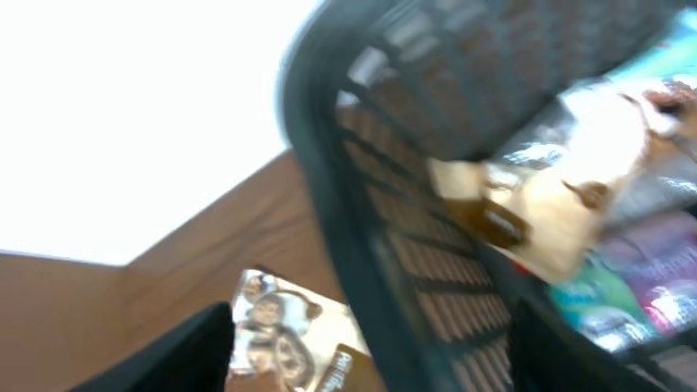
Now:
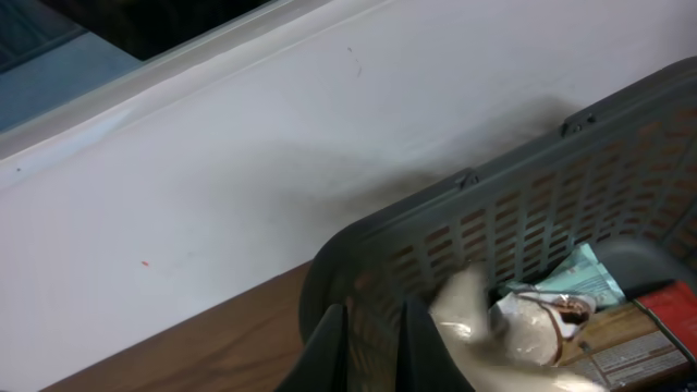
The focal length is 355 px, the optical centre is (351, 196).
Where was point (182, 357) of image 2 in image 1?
[233, 222]
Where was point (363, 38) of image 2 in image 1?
out of view
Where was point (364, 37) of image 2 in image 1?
out of view
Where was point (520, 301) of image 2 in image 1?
[590, 86]
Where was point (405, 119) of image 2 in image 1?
out of view
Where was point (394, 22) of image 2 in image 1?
out of view
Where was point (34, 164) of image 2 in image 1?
out of view
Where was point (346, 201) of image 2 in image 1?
hidden
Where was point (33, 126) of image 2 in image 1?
out of view
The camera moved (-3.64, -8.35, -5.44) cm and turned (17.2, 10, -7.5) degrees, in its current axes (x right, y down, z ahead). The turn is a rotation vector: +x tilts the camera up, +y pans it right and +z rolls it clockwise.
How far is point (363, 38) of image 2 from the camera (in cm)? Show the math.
In image 1: out of view, so can't triangulate
Estimated depth ≈ 36.5 cm
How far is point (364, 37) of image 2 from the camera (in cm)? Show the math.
In image 1: out of view, so can't triangulate
Estimated depth ≈ 36.5 cm
